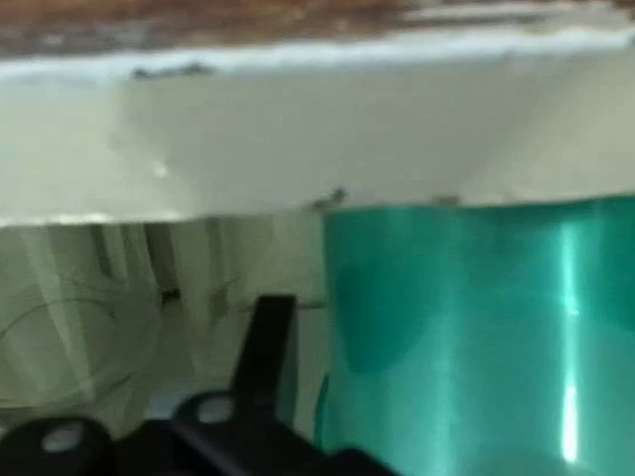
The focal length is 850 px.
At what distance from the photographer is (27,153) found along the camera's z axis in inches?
4.03

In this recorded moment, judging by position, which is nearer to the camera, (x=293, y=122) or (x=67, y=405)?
(x=293, y=122)

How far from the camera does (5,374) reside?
261mm

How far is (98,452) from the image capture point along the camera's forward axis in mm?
106

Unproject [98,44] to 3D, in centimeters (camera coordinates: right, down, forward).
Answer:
(-2.6, -2.3, 10.1)

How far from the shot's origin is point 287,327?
0.465 feet

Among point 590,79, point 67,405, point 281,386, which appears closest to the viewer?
point 590,79

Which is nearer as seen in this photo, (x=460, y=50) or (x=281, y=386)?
(x=460, y=50)

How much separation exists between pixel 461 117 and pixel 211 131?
0.029 m

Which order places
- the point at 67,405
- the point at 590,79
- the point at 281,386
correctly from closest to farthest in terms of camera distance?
the point at 590,79 < the point at 281,386 < the point at 67,405

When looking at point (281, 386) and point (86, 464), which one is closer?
point (86, 464)

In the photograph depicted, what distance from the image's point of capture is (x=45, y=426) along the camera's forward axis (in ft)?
0.359

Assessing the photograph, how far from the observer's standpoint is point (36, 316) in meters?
0.263

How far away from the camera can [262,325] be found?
141mm

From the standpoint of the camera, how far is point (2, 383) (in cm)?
26.0

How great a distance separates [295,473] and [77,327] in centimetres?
19.0

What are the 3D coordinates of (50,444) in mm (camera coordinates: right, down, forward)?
(-33, 25, 107)

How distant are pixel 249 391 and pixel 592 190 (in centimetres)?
5.7

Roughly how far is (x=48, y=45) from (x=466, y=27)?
49 mm

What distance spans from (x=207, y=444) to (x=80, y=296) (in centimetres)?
17.7

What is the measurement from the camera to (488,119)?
0.310 ft

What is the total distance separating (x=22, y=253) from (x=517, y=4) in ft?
0.626

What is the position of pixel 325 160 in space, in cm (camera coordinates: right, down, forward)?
(0.1, -0.9, 10.0)
